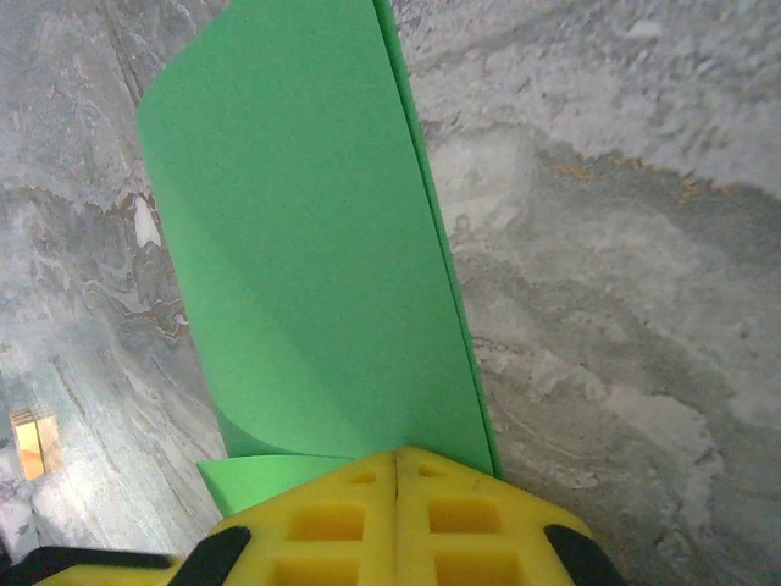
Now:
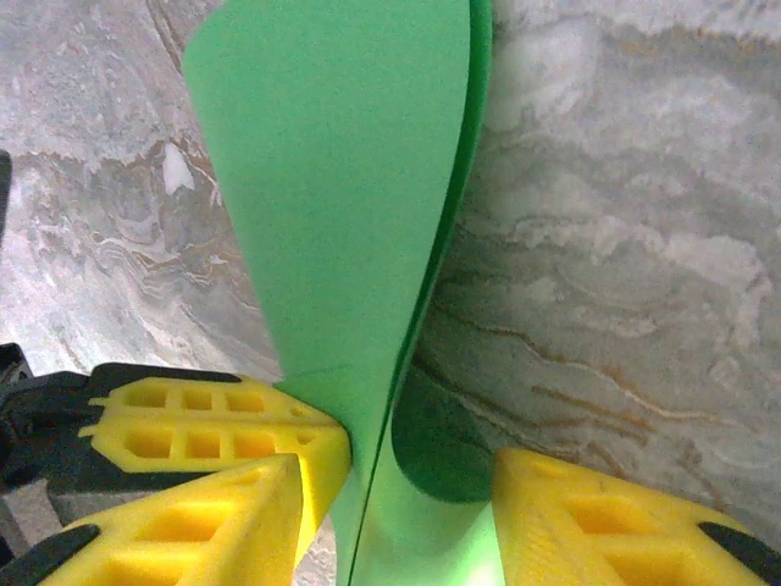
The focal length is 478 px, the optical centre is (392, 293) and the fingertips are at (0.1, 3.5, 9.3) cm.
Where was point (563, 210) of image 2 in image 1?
[499, 335]
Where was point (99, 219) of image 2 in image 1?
[84, 260]
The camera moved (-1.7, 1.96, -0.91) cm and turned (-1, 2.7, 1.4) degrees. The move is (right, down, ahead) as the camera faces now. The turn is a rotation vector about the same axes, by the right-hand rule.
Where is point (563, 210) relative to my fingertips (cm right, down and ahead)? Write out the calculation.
Same point in image 1: (499, 335)
Lens distortion: small
Without the rotation = (499, 335) rotated by (1, -2.7, -1.4) degrees = (476, 324)
Parallax in y = 324 - 210 = 114 px
Pixels from centre = 324 - 293 = 31 px
Depth = (focal length * move down - pixels from centre * move ahead) / parallax = (478 * 1.96 - 31 * (-0.91)) / 114 = (936.88 - (-28.21)) / 114 = 965.09 / 114 = 8.5 cm
Right of the camera = (x - centre x) * depth / focal length = (563 - 392) * 8.5 / 478 = 3.0 cm
Down from the camera = (y - centre y) * depth / focal length = (210 - 293) * 8.5 / 478 = -1.5 cm
From the fingertips = (right, down, depth) - fingertips = (3.0, -1.5, 8.5) - (0.1, 3.5, 9.3) = (2.9, -5.0, -0.8) cm
Between the fingers? no
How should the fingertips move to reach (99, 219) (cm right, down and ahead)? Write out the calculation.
Same point in image 1: (84, 260)
Lens distortion: small
Without the rotation = (84, 260) rotated by (1, -2.7, -1.4) degrees = (50, 258)
Parallax in x = 50 - 99 = -49 px
Pixels from centre = 50 - 392 = -342 px
Depth = (focal length * move right - pixels from centre * move ahead) / parallax = (478 * (-1.7) - (-342) * (-0.91)) / (-49) = (-812.6 - 311.22) / (-49) = -1123.82 / (-49) = 22.9 cm
Right of the camera ~ -14.2 cm
Down from the camera ~ -3.6 cm
From the fingertips = (right, down, depth) - fingertips = (-14.2, -3.6, 22.9) - (0.1, 3.5, 9.3) = (-14.3, -7.1, 13.6) cm
Between the fingers? no
